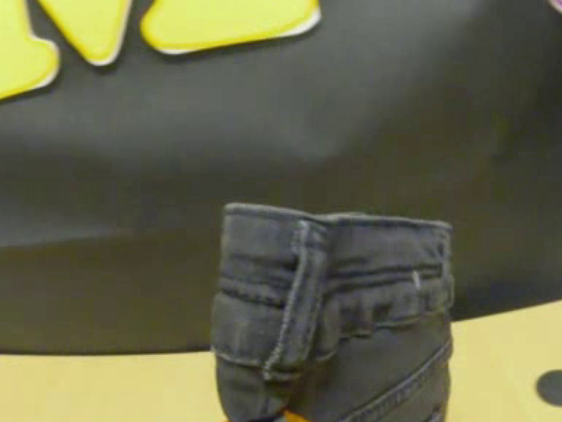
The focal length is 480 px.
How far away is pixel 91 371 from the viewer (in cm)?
49.4

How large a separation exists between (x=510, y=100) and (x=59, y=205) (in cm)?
45.0

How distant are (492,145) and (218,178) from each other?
25.9cm

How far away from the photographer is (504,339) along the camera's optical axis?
46.2cm

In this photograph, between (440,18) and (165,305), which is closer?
(440,18)

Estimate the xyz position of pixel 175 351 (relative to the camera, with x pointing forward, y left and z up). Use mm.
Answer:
(520, 123, -188)

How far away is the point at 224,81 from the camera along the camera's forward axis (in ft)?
1.24

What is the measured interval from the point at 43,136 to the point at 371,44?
31.6 centimetres

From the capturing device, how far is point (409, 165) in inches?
16.11

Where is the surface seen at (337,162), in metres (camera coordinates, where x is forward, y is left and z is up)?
(0.404, -0.050, 0.048)

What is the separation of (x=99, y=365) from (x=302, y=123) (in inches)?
15.53

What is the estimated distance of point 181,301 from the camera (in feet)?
1.58

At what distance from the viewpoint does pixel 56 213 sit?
1.420ft

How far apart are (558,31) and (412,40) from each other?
157 millimetres

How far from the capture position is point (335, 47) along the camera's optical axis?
36.5 centimetres

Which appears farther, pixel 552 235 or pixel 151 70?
pixel 552 235

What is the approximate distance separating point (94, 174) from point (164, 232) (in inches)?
3.67

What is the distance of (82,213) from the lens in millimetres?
432

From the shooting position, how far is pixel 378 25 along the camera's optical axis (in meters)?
0.36

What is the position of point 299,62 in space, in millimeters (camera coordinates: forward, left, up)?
(371, -17, 141)
